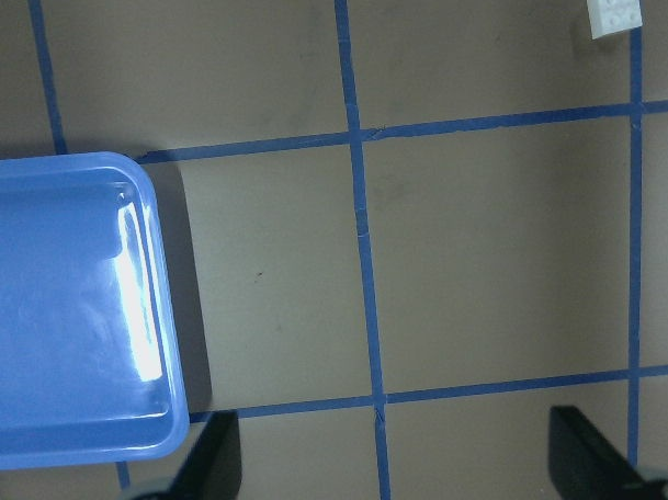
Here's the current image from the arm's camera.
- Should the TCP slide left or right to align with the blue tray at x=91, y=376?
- Looks like left.
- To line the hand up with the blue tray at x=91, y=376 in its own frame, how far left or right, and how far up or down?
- The sideways and vertical offset from the gripper's axis to the blue tray at x=91, y=376 is 24.9 cm to the left and 10.1 cm down.
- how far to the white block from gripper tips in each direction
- Estimate: 18.9 cm to the right, 20.8 cm up and 26.1 cm forward.
